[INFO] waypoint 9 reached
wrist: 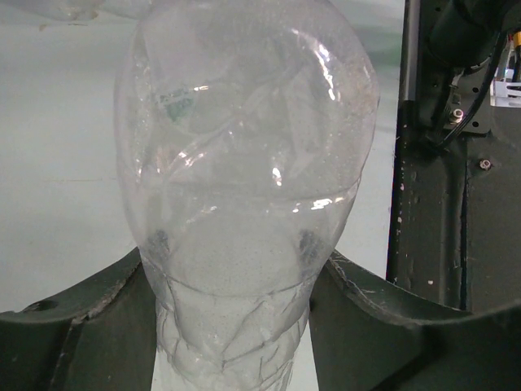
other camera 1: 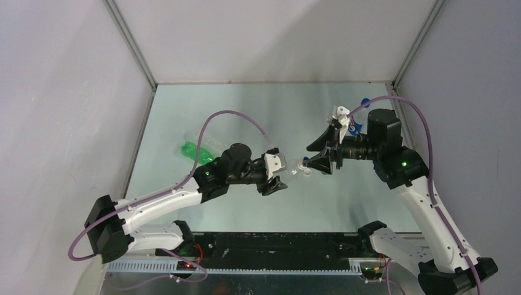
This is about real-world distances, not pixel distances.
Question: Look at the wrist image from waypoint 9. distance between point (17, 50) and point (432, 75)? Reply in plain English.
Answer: Best guess: 48 centimetres.

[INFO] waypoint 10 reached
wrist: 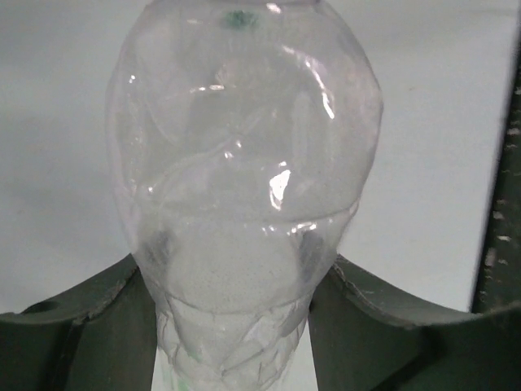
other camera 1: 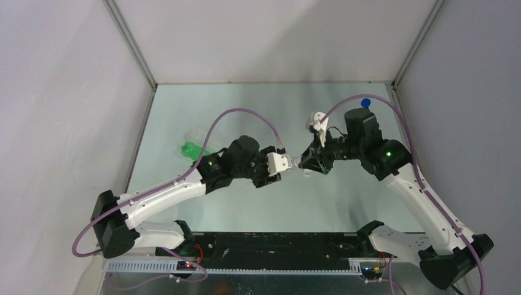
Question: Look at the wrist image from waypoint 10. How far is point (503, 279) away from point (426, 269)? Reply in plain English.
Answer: Just about 5 centimetres.

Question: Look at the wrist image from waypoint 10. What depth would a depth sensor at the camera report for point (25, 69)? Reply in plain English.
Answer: I'd say 39 centimetres.

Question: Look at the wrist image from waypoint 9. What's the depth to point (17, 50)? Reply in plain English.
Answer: 41 centimetres, roughly.

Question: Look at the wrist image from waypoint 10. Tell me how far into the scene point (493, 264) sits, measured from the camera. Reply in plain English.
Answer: The camera is 28 centimetres from point (493, 264).

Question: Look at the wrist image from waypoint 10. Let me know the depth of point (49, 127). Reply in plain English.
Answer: 38 centimetres or so.

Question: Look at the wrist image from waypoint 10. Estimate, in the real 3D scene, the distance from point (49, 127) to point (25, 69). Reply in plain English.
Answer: Close to 8 centimetres.

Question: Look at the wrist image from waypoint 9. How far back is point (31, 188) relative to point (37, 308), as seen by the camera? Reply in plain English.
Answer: Point (31, 188) is 28 centimetres farther back.

